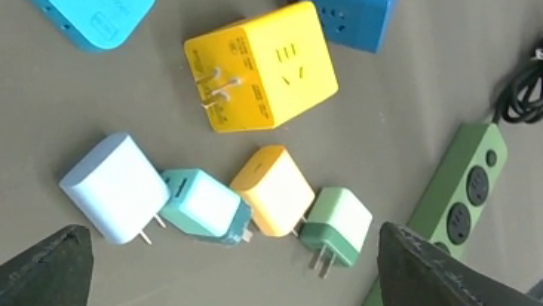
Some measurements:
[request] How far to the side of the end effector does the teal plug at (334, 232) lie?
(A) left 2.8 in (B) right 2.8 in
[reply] (B) right 2.8 in
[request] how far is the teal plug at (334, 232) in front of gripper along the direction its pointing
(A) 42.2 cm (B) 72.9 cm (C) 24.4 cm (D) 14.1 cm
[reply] (D) 14.1 cm
